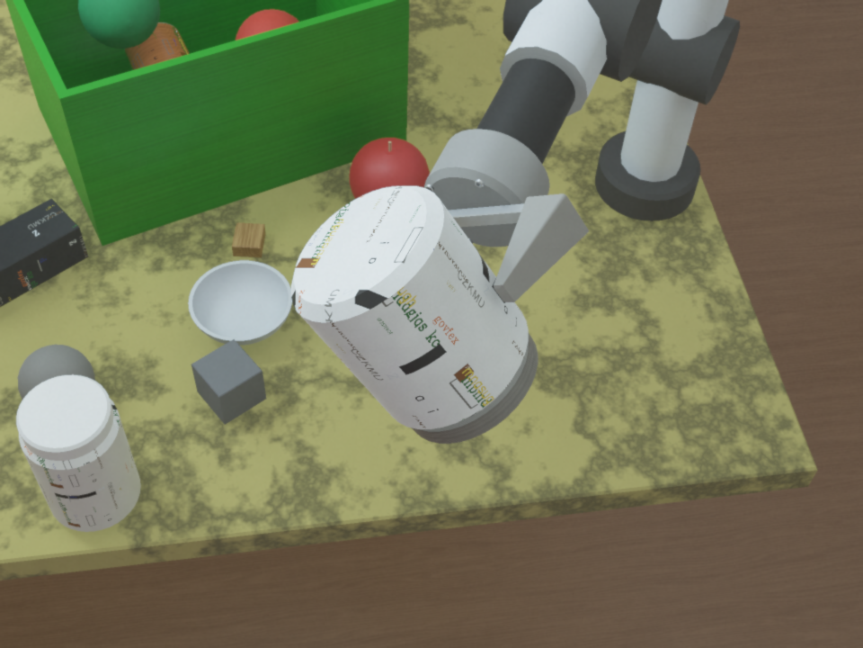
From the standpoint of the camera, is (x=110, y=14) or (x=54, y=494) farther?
(x=110, y=14)

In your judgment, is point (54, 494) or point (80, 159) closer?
point (54, 494)

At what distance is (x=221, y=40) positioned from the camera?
116.9 centimetres

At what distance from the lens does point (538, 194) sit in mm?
623

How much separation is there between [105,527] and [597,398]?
0.394 metres

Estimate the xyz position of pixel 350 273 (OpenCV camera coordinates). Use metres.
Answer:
(-0.038, -0.024, 0.549)

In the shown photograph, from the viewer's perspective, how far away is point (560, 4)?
674 millimetres

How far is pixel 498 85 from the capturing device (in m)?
1.175

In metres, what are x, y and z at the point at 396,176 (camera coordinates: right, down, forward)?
(-0.030, -0.127, 1.009)

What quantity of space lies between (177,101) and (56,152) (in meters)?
0.209

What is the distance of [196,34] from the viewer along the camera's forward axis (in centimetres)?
115.0

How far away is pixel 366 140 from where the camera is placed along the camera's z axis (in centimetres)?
108.9

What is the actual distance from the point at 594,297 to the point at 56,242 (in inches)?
18.10

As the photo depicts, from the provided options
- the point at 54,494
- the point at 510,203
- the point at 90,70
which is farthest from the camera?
the point at 90,70

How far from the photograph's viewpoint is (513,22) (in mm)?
703

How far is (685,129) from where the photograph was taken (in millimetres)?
1008

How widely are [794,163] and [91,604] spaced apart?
1.370 meters
